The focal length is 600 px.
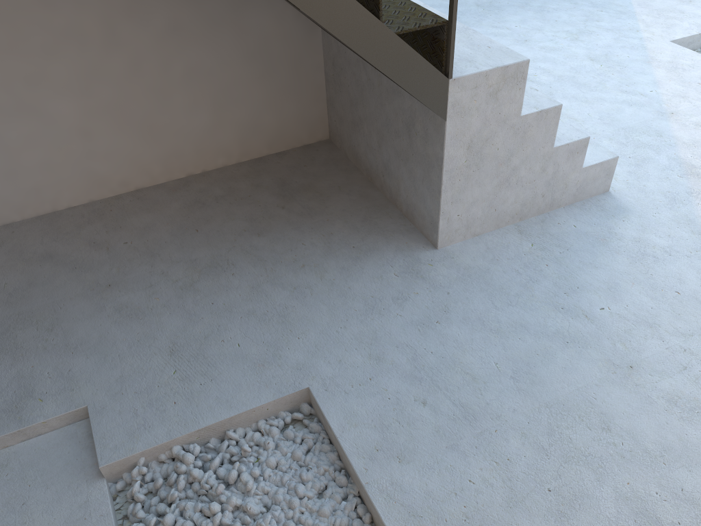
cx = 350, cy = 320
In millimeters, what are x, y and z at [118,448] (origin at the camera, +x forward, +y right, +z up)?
(1922, -737, -407)

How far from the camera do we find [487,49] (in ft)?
7.39

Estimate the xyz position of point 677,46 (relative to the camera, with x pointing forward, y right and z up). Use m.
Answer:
(4.05, 2.19, 1.83)

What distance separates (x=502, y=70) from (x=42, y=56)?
1.87 meters

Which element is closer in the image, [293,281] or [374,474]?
[374,474]

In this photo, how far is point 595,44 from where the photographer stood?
414 cm

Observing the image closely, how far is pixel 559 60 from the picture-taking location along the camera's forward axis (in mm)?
3971

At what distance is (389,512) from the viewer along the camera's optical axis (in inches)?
67.8

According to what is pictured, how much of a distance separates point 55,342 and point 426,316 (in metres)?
1.40

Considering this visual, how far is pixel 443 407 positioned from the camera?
1981 millimetres

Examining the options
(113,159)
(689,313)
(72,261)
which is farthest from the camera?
(113,159)

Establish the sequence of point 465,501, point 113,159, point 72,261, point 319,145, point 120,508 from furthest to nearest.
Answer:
point 319,145 > point 113,159 > point 72,261 > point 120,508 > point 465,501

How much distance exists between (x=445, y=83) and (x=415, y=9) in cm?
26

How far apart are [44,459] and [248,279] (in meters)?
1.00

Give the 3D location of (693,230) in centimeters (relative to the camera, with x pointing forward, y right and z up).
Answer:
(260, 148, 39)

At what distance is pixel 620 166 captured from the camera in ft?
9.83

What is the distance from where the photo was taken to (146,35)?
263 cm

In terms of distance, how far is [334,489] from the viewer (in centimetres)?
187

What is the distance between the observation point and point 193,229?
2775mm

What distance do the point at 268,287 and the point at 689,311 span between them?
63.3 inches

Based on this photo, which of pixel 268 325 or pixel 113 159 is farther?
pixel 113 159

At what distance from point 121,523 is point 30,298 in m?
1.12

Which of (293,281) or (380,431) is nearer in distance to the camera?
(380,431)
